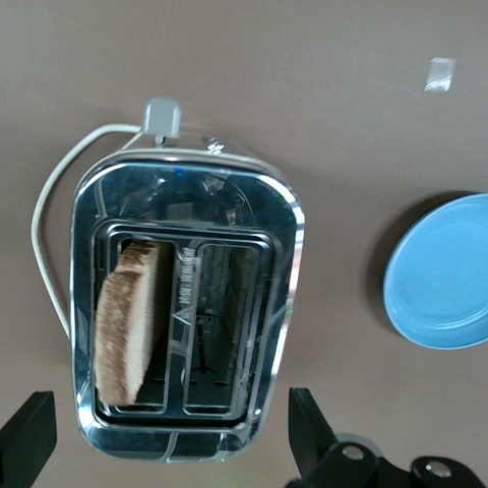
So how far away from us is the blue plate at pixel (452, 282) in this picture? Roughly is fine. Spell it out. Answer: forty-seven centimetres
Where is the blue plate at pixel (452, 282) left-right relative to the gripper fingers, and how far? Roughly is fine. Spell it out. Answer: right thirty-two centimetres
